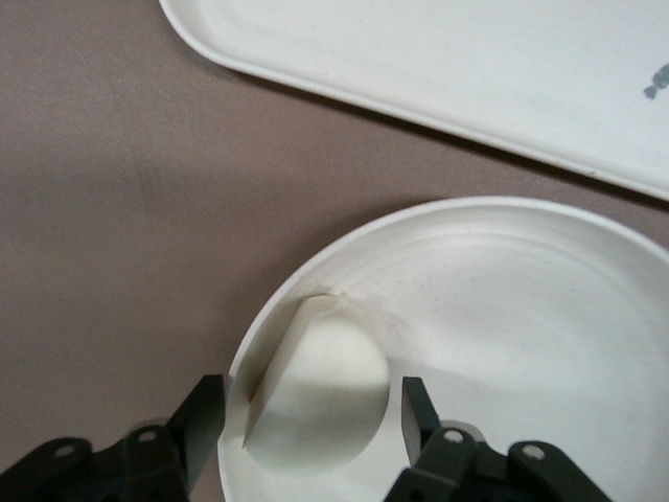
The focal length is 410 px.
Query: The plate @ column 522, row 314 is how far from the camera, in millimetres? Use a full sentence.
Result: Along the camera's viewing axis, the plate @ column 522, row 314 is 158 millimetres out.
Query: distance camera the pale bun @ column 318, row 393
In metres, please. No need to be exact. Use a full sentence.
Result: Looking through the camera, the pale bun @ column 318, row 393 is about 0.14 metres away.
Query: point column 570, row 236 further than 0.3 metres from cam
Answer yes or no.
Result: no
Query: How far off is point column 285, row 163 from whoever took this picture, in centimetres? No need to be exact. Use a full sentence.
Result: The distance between the lens and point column 285, row 163 is 16 centimetres.
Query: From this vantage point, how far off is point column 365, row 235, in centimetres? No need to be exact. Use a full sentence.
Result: The z-distance from the camera to point column 365, row 235 is 14 centimetres.
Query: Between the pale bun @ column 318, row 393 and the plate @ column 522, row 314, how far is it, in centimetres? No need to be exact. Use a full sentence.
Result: The vector from the plate @ column 522, row 314 to the pale bun @ column 318, row 393 has a length of 9 centimetres.
